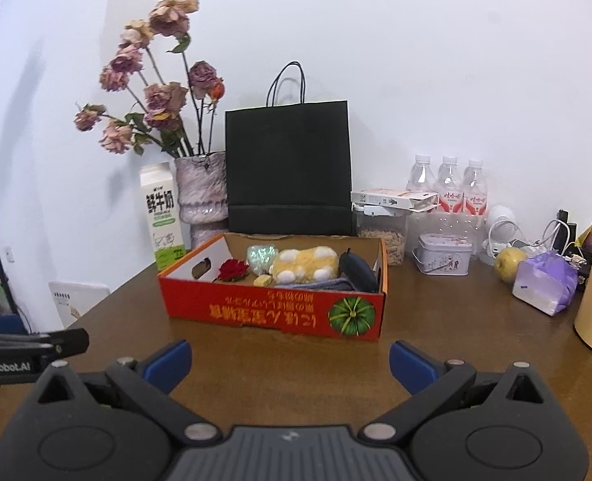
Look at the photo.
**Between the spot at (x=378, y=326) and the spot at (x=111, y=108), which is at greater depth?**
the spot at (x=111, y=108)

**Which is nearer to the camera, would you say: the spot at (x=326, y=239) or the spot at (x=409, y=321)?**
the spot at (x=409, y=321)

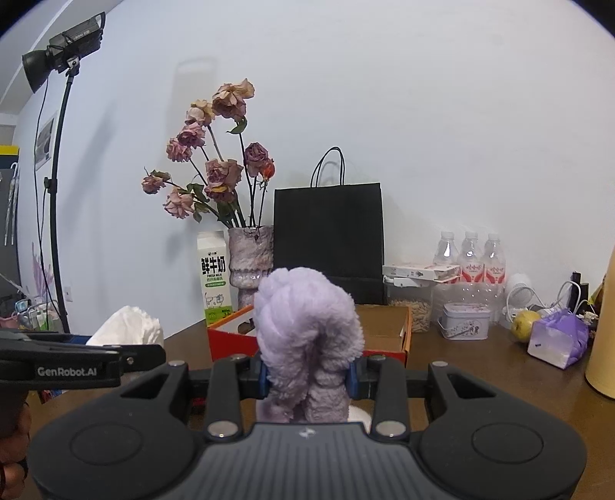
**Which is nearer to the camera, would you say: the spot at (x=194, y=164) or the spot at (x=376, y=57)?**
the spot at (x=376, y=57)

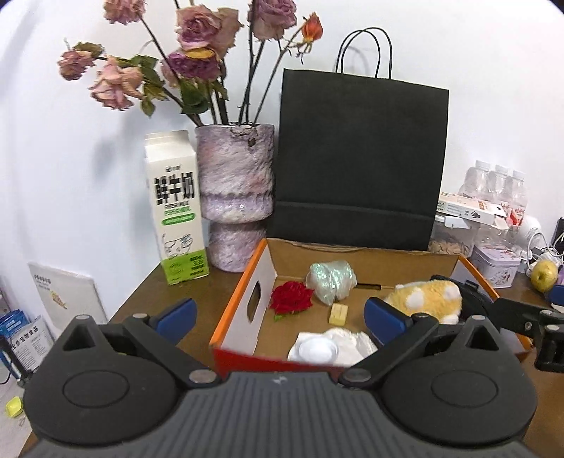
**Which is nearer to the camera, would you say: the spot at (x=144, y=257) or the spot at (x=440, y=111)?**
the spot at (x=440, y=111)

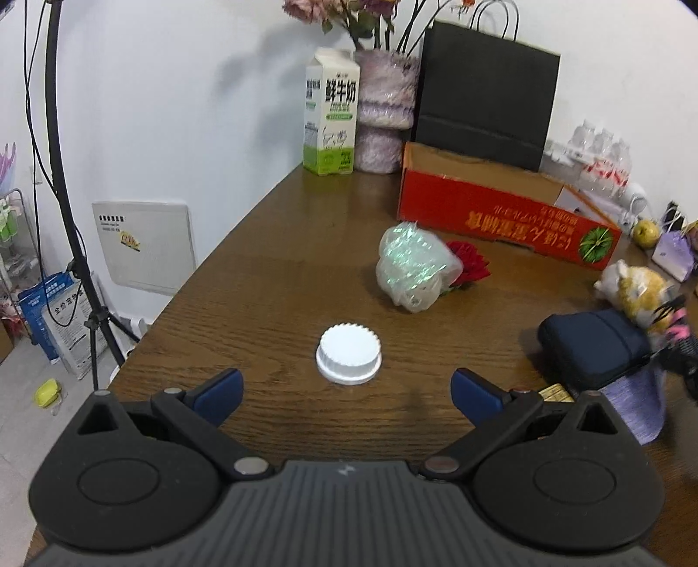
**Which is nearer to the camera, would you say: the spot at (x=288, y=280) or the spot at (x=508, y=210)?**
the spot at (x=288, y=280)

